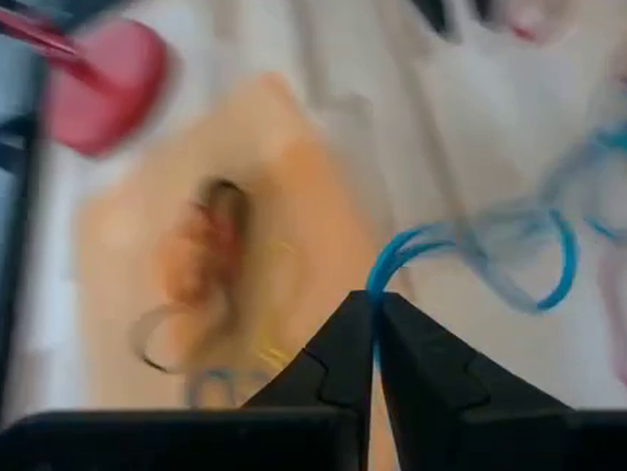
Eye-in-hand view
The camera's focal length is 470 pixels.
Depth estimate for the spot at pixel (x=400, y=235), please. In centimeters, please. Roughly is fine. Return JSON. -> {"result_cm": 29}
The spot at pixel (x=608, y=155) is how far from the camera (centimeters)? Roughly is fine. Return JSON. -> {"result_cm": 25}
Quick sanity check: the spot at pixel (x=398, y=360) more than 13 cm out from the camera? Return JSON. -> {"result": false}
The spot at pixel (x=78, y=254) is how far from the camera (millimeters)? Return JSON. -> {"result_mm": 430}
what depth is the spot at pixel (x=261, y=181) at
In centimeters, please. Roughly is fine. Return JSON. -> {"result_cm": 36}
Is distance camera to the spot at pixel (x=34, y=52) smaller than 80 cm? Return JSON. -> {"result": true}
